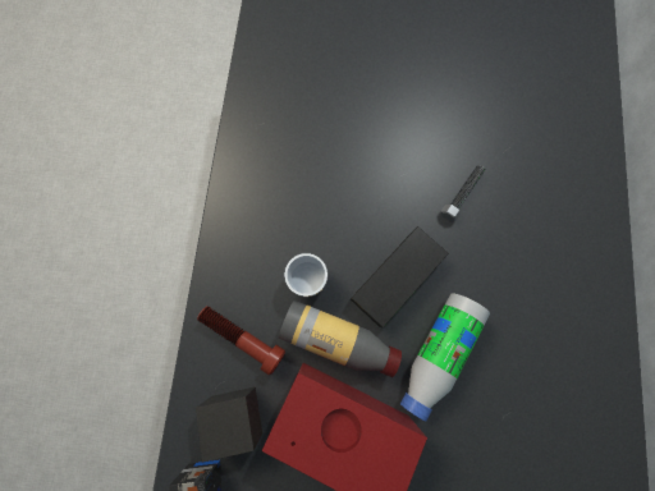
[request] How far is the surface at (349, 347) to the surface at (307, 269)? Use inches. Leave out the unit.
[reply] 4.1
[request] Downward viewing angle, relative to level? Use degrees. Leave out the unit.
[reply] 79
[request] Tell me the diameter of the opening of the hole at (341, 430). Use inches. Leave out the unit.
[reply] 1.5
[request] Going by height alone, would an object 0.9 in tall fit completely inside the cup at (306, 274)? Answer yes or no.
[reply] Yes
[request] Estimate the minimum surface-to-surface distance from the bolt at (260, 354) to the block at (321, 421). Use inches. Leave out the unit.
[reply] 0.9
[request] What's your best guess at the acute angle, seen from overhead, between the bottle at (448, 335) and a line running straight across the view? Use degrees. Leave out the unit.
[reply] 58
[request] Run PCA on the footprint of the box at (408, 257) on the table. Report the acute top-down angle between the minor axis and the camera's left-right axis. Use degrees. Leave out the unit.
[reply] 40
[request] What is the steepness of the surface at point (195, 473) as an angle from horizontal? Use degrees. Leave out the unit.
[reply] 90
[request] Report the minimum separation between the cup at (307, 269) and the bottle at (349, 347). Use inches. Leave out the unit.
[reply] 0.3
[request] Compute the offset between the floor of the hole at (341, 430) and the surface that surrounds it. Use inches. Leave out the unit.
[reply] 0.4
